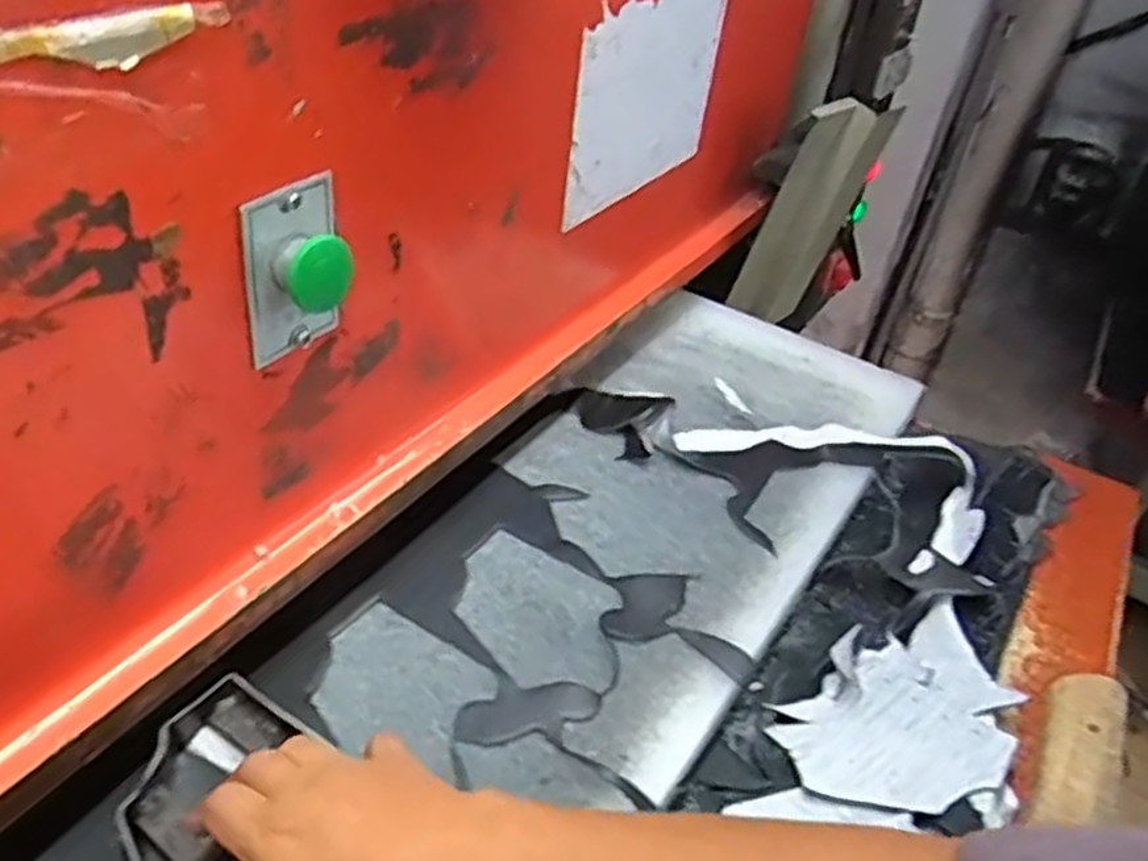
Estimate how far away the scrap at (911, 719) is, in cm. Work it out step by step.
Edge pixels: (801, 784), (973, 648)
Real size ≈ 14.5 cm
Size in pixels = √((973 − 801)² + (784 − 648)²) = 219 px
Focal length ≈ 910 px
Distance from the camera = focal length × real size ÷ size in pixels = 910 × 14.5 ÷ 219 = 60.3 cm
